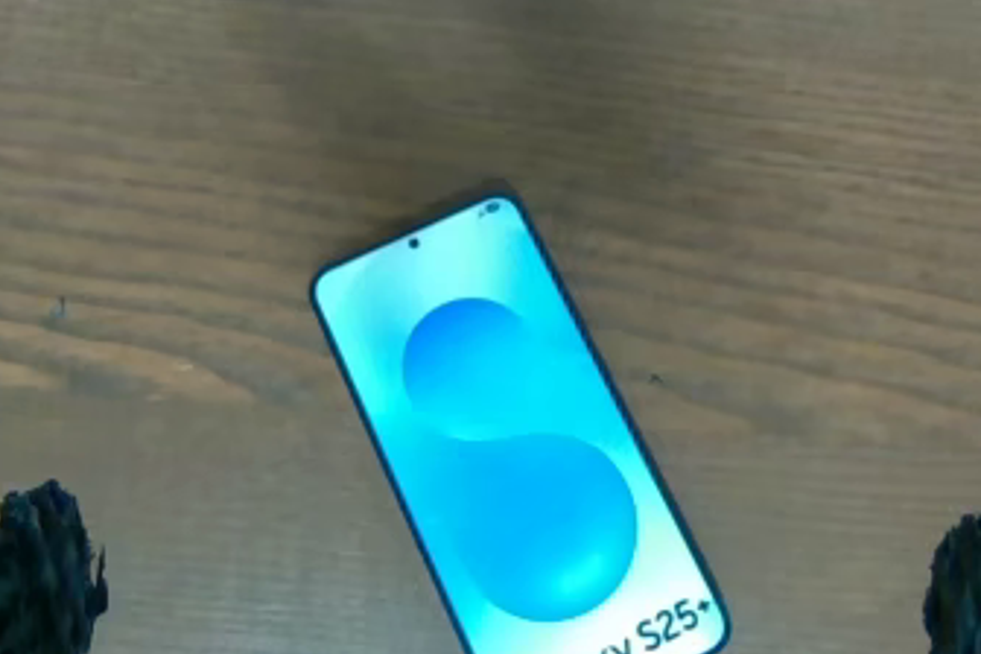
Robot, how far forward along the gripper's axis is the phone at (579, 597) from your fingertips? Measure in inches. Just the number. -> 5.3
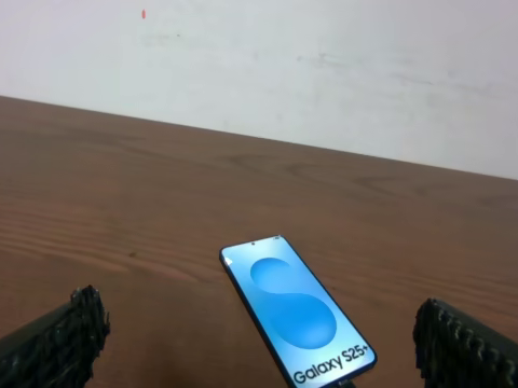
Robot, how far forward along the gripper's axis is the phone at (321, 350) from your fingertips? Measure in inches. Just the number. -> 4.6
